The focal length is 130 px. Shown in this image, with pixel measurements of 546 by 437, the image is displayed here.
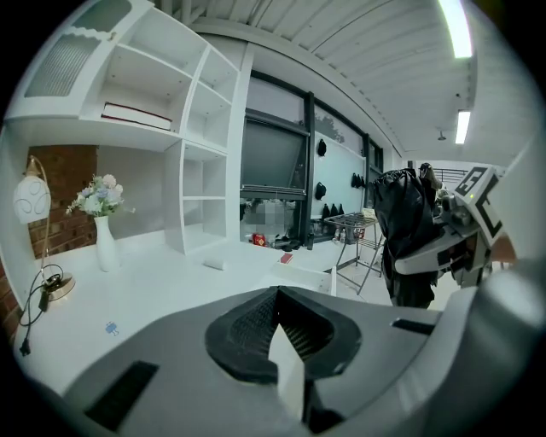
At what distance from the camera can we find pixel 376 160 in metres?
2.558

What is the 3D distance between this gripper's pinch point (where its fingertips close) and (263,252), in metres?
0.513

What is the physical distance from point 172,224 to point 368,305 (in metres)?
0.695

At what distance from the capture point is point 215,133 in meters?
0.662

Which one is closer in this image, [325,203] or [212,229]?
[212,229]

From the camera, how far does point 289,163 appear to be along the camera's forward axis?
4.879ft

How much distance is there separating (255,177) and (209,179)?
2.171 feet

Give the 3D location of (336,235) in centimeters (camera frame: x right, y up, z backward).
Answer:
(100.0, -22.7, -198.0)

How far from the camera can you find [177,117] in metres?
0.390

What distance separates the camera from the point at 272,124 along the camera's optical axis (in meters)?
1.241

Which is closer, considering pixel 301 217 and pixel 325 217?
pixel 301 217

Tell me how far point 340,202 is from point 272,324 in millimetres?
2273

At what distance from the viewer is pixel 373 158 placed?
2458mm

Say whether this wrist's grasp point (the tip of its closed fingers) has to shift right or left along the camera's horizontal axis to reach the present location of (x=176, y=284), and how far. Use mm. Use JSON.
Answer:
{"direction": "left", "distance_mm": 302}

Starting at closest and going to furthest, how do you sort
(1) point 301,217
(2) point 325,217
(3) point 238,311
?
1. (3) point 238,311
2. (1) point 301,217
3. (2) point 325,217

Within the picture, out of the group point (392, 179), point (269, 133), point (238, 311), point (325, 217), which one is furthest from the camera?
point (325, 217)

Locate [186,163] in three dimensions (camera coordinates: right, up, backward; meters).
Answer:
(-0.552, 0.360, -0.669)

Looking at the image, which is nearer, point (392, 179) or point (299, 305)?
point (299, 305)

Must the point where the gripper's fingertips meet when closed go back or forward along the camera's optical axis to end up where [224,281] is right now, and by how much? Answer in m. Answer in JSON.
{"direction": "forward", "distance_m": 0.250}

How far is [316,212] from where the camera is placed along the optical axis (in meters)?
1.810

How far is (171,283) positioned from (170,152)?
1.859ft

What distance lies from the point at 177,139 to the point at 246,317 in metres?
0.660

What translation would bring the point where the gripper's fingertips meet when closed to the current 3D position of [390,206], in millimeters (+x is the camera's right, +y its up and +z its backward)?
(129, 70, -13)

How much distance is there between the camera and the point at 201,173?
74.2cm

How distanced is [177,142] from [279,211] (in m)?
1.319

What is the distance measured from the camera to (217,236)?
74.8 centimetres

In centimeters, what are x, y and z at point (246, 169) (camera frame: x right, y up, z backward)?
(-30.0, 53.5, -125.6)
